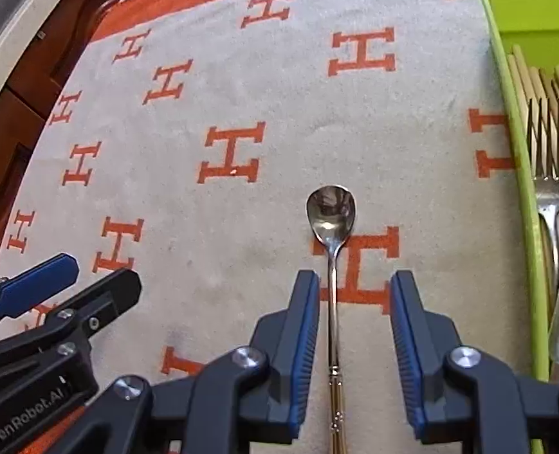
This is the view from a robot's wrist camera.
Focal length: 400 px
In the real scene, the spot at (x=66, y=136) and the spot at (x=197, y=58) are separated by 6.9 inches, point to point.
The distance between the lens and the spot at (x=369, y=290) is 7.4 inches.
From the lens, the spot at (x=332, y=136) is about 9.0 inches away.
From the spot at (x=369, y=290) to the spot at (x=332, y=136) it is 3.8 inches.
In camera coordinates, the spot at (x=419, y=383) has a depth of 3.0 inches.
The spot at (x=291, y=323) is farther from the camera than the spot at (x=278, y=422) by 1.0 inches.
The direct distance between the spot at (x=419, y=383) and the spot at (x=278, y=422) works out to 1.2 inches.
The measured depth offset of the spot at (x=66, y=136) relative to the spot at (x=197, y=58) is 2.1 inches.
